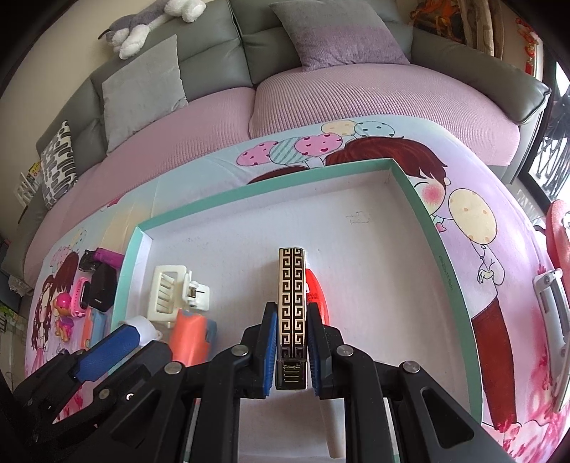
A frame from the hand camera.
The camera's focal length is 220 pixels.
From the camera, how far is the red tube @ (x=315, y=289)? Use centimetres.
14.5
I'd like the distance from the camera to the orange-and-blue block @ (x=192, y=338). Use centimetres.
12.2
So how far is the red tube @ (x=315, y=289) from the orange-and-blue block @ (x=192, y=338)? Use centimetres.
8.8
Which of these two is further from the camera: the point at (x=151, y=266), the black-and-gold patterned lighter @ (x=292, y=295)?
point at (x=151, y=266)
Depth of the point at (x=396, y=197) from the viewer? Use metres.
0.183
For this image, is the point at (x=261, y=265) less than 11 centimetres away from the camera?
No.
